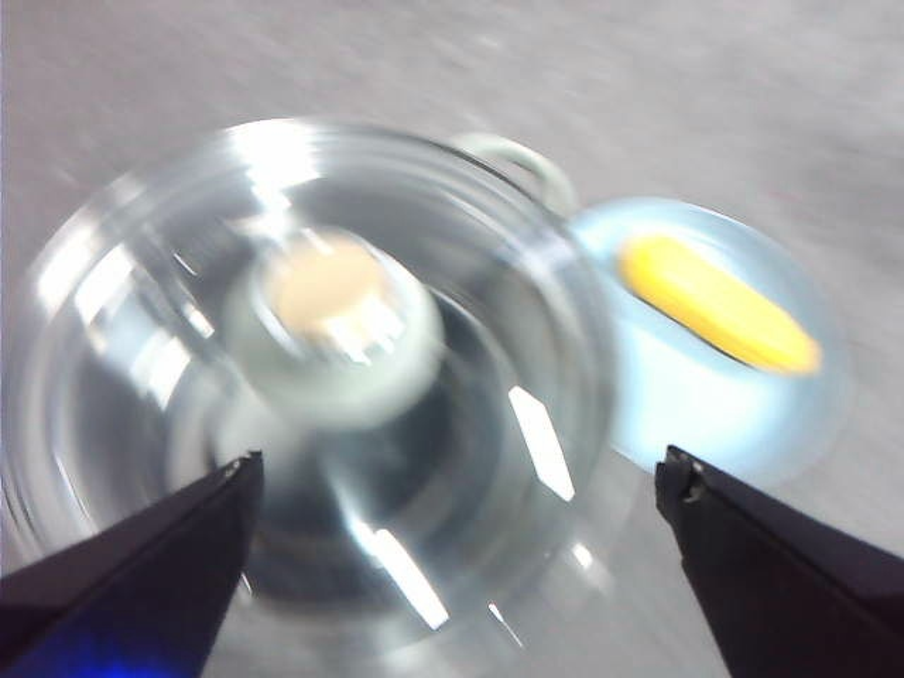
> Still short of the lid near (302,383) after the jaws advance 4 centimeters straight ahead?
Yes
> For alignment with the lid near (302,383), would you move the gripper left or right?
Left
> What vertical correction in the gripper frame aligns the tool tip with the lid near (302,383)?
Down 2.3 centimeters
